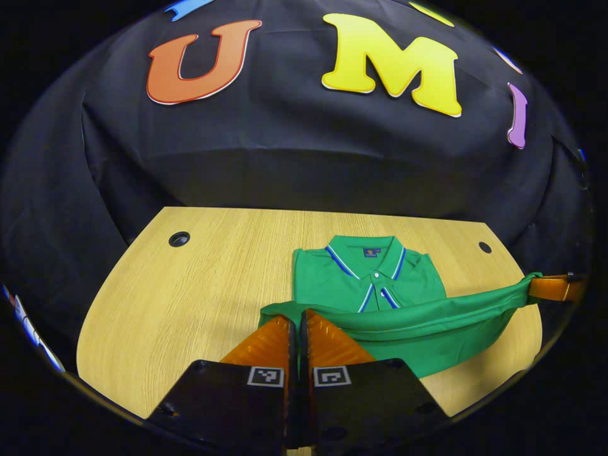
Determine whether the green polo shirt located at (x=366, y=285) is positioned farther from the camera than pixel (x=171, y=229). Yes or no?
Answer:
no
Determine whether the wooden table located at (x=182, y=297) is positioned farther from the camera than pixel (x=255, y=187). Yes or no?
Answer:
no
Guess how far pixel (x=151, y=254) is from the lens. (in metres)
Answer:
It's 0.357 metres away.
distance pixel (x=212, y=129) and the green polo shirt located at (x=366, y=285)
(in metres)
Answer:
Roughly 0.483 metres in a straight line.
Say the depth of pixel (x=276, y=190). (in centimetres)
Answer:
That's 48.4 centimetres.
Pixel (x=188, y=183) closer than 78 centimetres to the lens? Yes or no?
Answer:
yes
